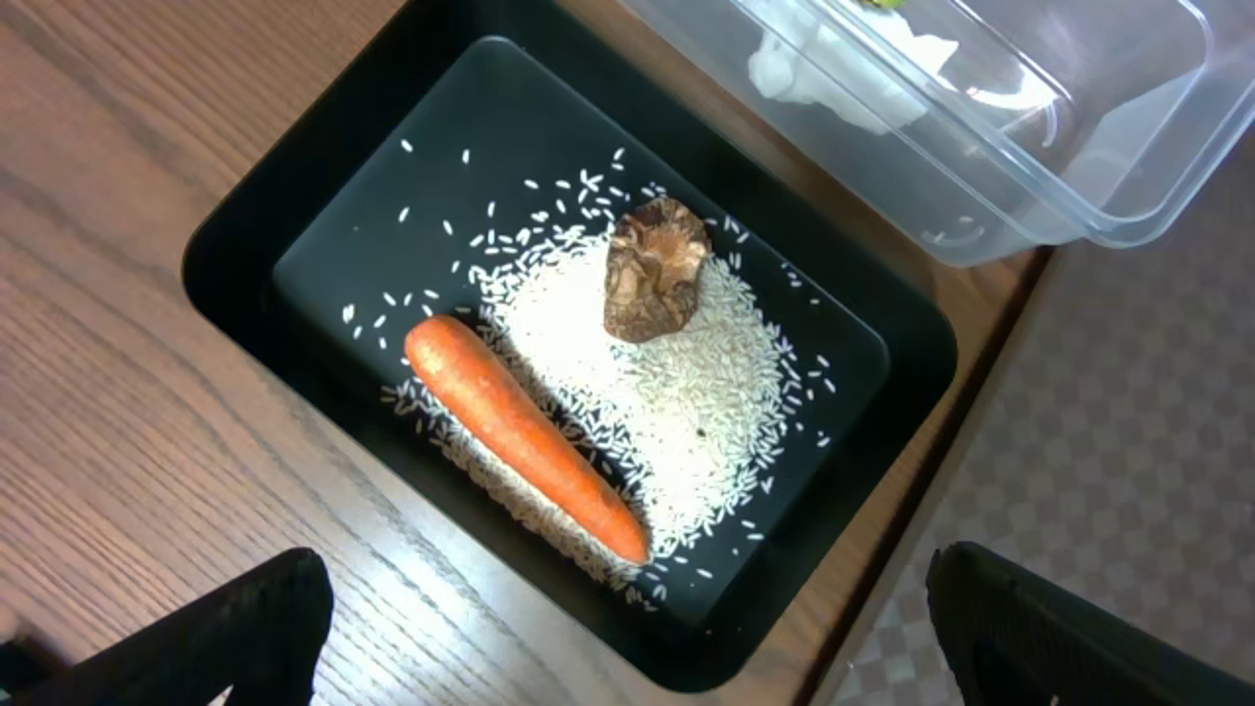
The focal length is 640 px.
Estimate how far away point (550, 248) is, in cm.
28.9
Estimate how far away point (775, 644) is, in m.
0.281
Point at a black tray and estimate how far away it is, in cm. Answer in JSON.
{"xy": [546, 104], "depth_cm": 29.6}
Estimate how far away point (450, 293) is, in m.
0.285
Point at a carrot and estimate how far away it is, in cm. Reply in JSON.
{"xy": [459, 369], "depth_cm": 25.3}
